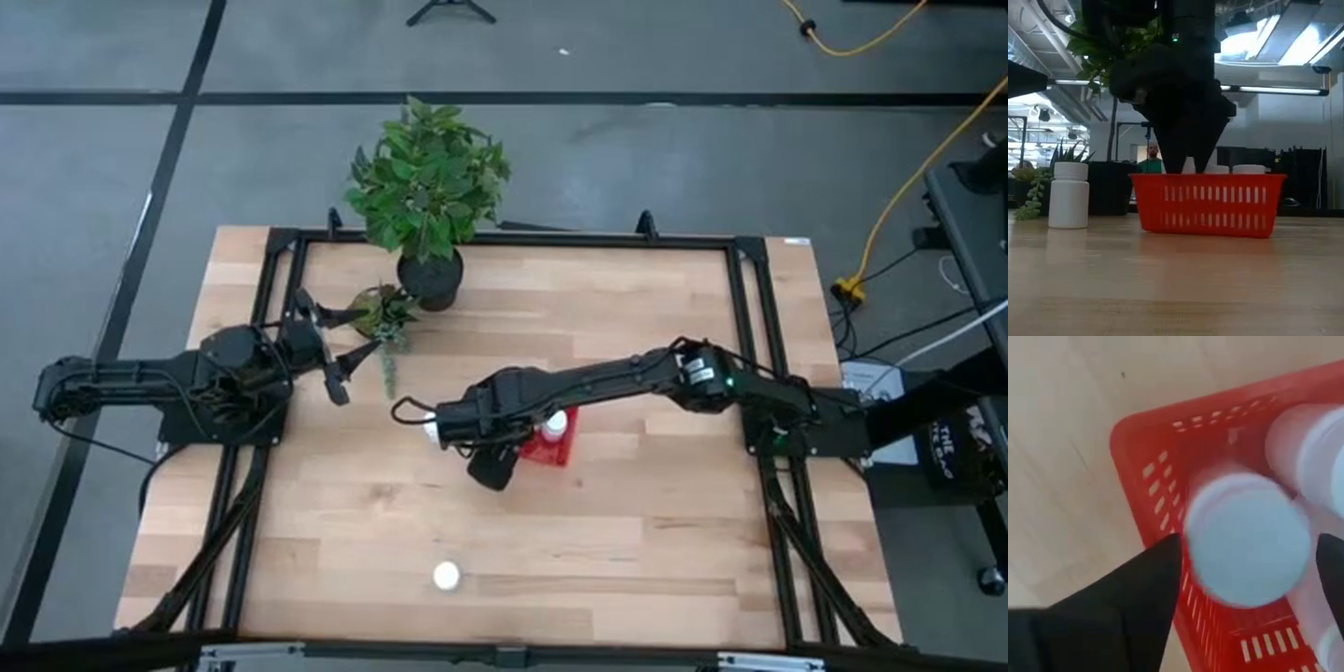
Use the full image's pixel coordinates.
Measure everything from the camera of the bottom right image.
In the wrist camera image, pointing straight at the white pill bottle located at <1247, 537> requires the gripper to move up.
